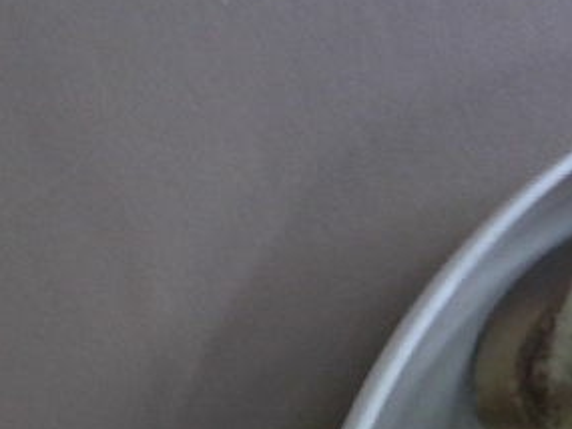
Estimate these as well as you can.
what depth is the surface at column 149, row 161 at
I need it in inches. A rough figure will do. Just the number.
6
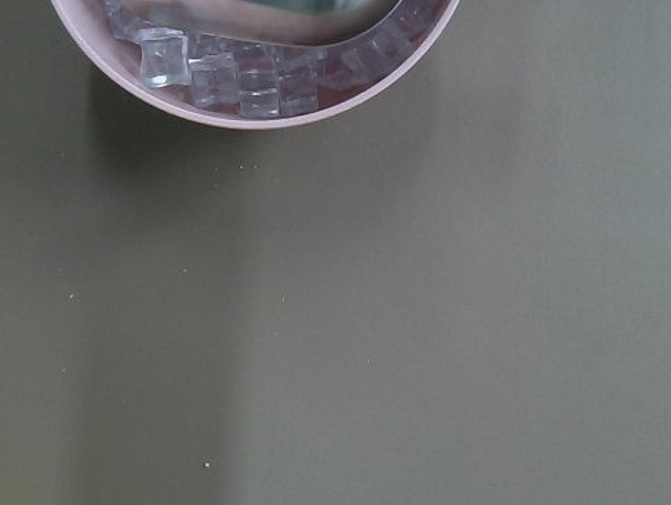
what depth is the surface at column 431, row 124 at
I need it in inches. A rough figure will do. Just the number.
15
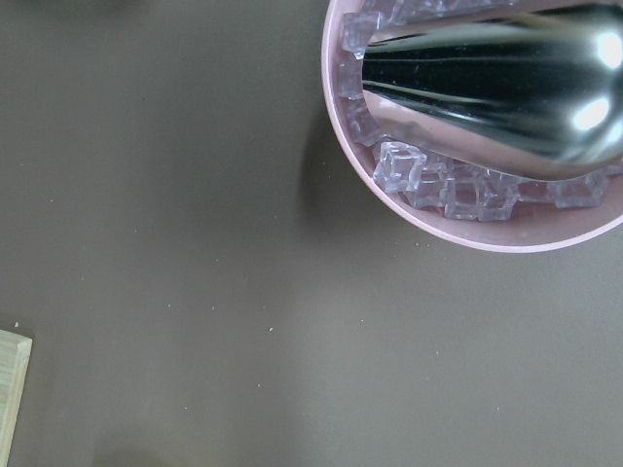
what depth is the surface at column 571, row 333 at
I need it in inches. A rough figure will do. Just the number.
13
